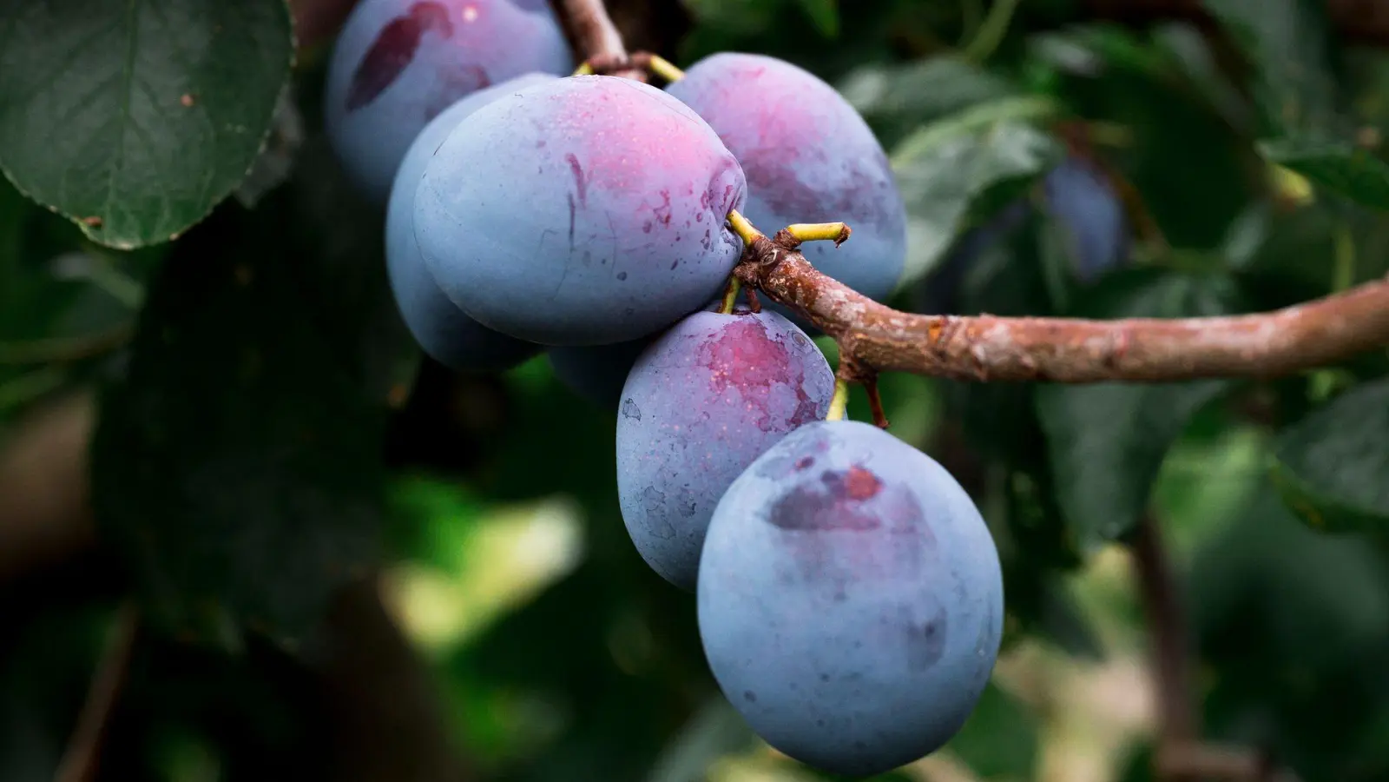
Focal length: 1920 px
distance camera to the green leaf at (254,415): 362 mm
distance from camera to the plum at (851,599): 238 mm
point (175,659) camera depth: 506 mm
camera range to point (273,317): 357 mm
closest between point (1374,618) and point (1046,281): point (1046,281)
